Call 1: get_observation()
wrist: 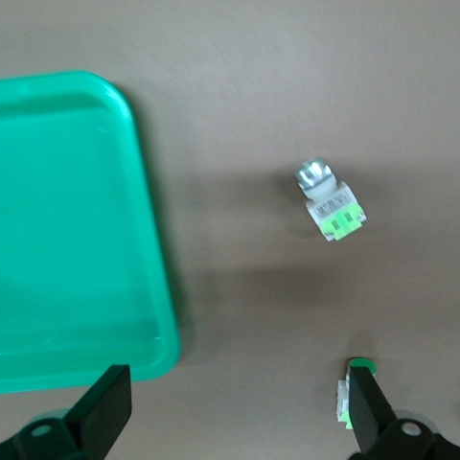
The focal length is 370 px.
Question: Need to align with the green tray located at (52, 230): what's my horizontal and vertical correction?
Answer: Left 179 mm and up 51 mm

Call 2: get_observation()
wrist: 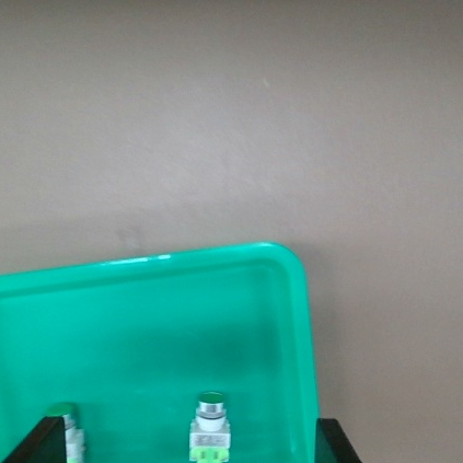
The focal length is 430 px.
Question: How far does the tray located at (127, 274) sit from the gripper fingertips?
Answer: Around 229 mm

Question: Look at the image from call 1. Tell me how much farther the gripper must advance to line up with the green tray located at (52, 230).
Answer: Around 169 mm

